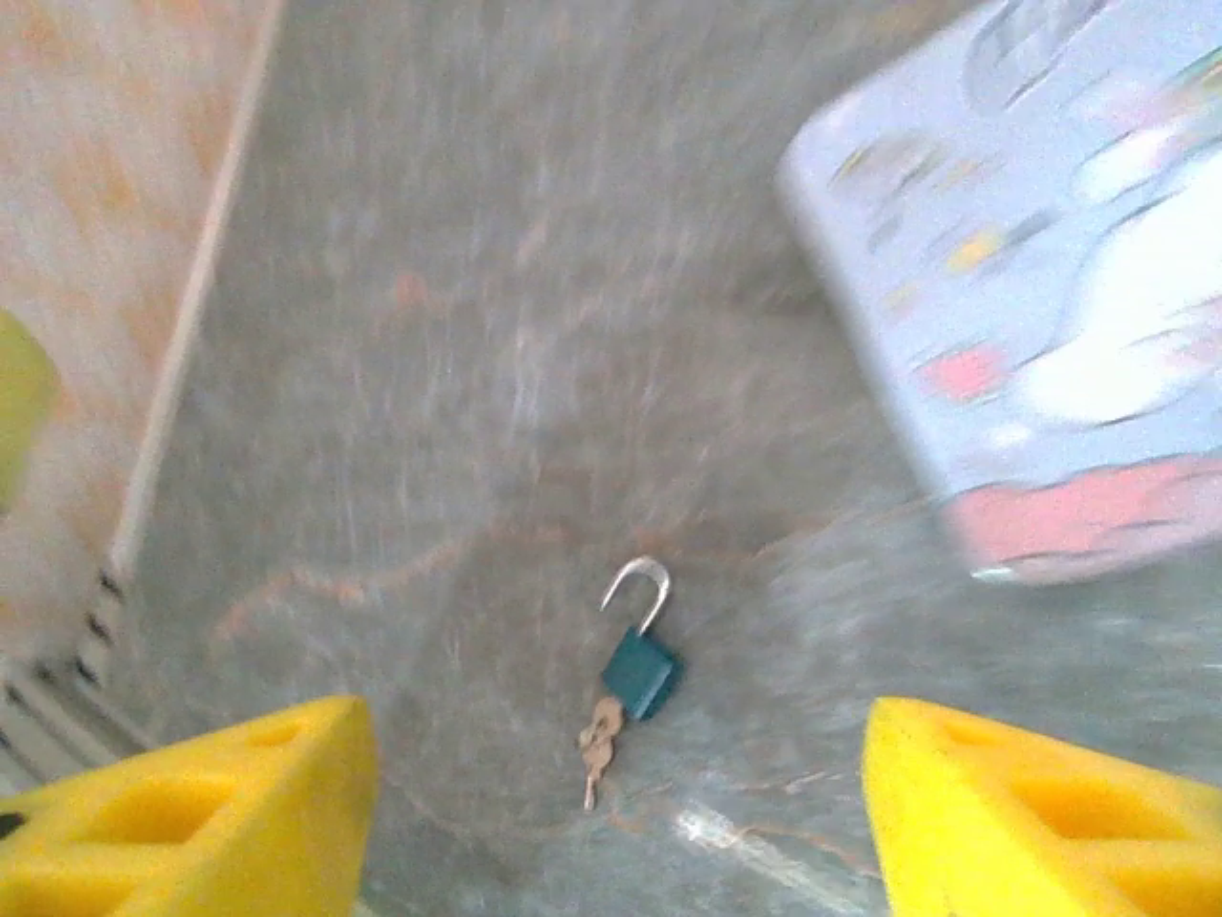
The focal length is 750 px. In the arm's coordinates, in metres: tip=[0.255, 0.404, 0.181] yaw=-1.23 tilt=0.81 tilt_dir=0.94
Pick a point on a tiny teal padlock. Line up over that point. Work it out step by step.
Tiny teal padlock: at (642, 673)
Going straight down, the gripper lands at: (891, 645)
Gap right in the image ≈ -0.084 m
Gap up in the image ≈ -0.012 m
Image right, in the arm's axes = (cos(yaw), sin(yaw)) = (cos(-1.23), sin(-1.23)) = (0.334, -0.942)
Image up, in the arm's axes = (-sin(yaw), cos(yaw)) = (0.942, 0.334)
Move = gap right × image right + gap up × image up = -0.084 × (0.334, -0.942) + (-0.012) × (0.942, 0.334) = (-0.039, 0.075) m
New position = tip + move = (0.255, 0.404) + (-0.039, 0.075) = (0.216, 0.479) m
Distance to move = √((-0.039)² + 0.075²) = 0.085 m
Lined up already (within 0.02 m)? 0.085 ≥ 0.02, so no
